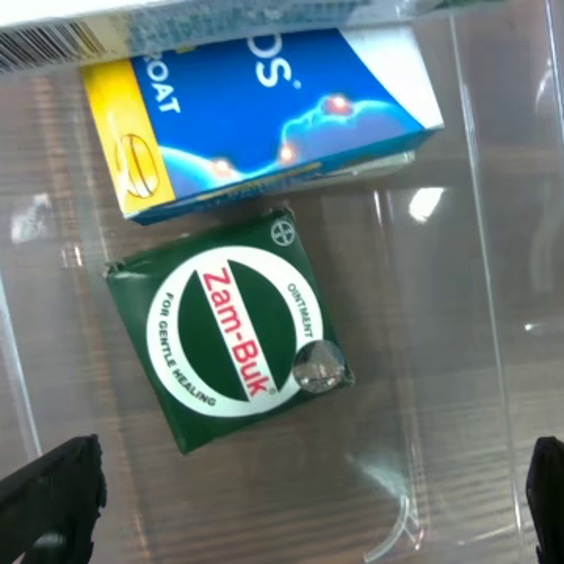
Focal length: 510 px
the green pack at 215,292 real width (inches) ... 2
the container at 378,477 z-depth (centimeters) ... 21
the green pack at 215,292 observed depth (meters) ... 0.16
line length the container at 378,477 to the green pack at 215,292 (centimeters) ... 11
